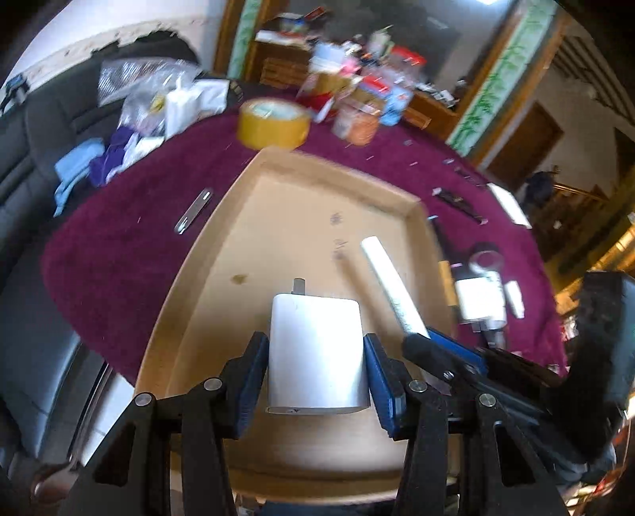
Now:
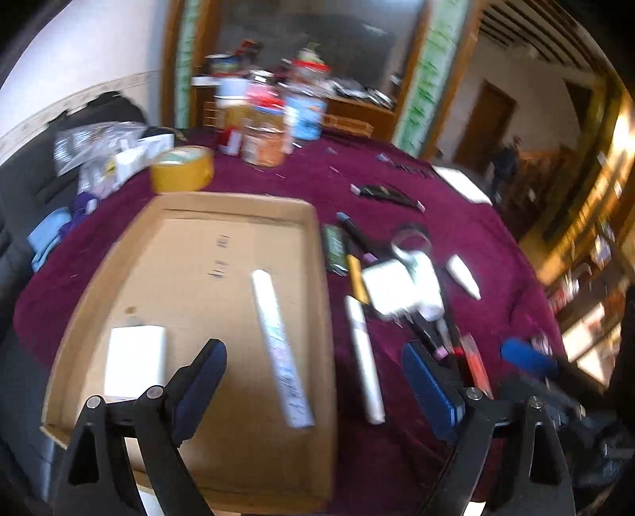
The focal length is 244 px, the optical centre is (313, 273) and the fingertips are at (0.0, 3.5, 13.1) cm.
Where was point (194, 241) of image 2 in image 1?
[295, 208]
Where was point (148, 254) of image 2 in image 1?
[244, 213]
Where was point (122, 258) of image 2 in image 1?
[225, 215]
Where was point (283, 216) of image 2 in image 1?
[394, 206]
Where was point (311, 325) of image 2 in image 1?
[429, 317]
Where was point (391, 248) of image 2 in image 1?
[469, 259]
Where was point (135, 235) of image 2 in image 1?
[239, 191]
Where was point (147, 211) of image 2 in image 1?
[252, 165]
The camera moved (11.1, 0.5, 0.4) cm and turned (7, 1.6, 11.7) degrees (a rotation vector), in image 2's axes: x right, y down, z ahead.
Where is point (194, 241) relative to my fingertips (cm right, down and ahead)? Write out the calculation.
Same point in image 1: (295, 208)
Lens distortion: too large to triangulate
Depth ≈ 26.0 cm
Right of the camera ≈ -14.0 cm
Down from the camera ≈ -3.8 cm
Offset = (right, down, depth) - fingertips = (-14.0, -3.8, 26.0) - (0.0, 3.5, 13.1) = (-14.0, -7.3, 12.9) cm
Would closing now pinch that exact spot? no
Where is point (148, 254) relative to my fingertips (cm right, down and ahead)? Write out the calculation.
Same point in image 1: (244, 213)
Lens distortion: too large to triangulate
Depth ≈ 23.4 cm
Right of the camera ≈ -19.1 cm
Down from the camera ≈ -2.2 cm
Offset = (right, down, depth) - fingertips = (-19.1, -2.2, 23.4) - (0.0, 3.5, 13.1) = (-19.1, -5.7, 10.3) cm
Would closing now pinch that exact spot? no
